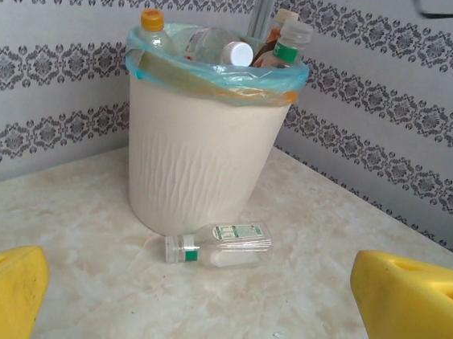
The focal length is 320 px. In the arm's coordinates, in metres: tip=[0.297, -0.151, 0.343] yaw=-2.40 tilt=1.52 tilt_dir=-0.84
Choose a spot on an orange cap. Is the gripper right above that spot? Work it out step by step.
Orange cap: at (151, 19)
Where the gripper would land: below the picture
Offset right in the picture ≈ -0.066 m
Offset up in the picture ≈ 0.381 m
Picture right, in the arm's axes = (cos(yaw), sin(yaw)) = (cos(-2.40), sin(-2.40)) = (-0.737, -0.675)
Picture up, in the arm's axes = (-sin(yaw), cos(yaw)) = (0.675, -0.737)
Move = offset right * picture right + offset up * picture up = -0.066 * (-0.737, -0.675) + 0.381 * (0.675, -0.737) = (0.306, -0.236) m
Goal = tip + move = (0.297, -0.151) + (0.306, -0.236) = (0.603, -0.387) m
Distance to move = sqrt(0.306^2 + (-0.236)^2) = 0.386 m
Lined up (within 0.02 m)? 0.386 >= 0.02, so no
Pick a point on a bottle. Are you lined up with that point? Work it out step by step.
Bottle: at (239, 246)
Where the gripper would land: below the picture
Offset right in the picture ≈ 0.112 m
Offset up in the picture ≈ 0.280 m
Picture right, in the arm's axes = (cos(yaw), sin(yaw)) = (cos(-2.40), sin(-2.40)) = (-0.737, -0.675)
Picture up, in the arm's axes = (-sin(yaw), cos(yaw)) = (0.675, -0.737)
Move = offset right * picture right + offset up * picture up = 0.112 * (-0.737, -0.675) + 0.280 * (0.675, -0.737) = (0.106, -0.282) m
Goal = tip + move = (0.297, -0.151) + (0.106, -0.282) = (0.403, -0.433) m
Distance to move = sqrt(0.106^2 + (-0.282)^2) = 0.301 m
Lined up (within 0.02 m)? 0.301 >= 0.02, so no
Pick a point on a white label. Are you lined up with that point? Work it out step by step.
White label: at (246, 230)
Where the gripper would land: below the picture
Offset right in the picture ≈ 0.123 m
Offset up in the picture ≈ 0.303 m
Picture right, in the arm's axes = (cos(yaw), sin(yaw)) = (cos(-2.40), sin(-2.40)) = (-0.737, -0.675)
Picture up, in the arm's axes = (-sin(yaw), cos(yaw)) = (0.675, -0.737)
Move = offset right * picture right + offset up * picture up = 0.123 * (-0.737, -0.675) + 0.303 * (0.675, -0.737) = (0.114, -0.306) m
Goal = tip + move = (0.297, -0.151) + (0.114, -0.306) = (0.411, -0.457) m
Distance to move = sqrt(0.114^2 + (-0.306)^2) = 0.327 m
Lined up (within 0.02 m)? 0.327 >= 0.02, so no
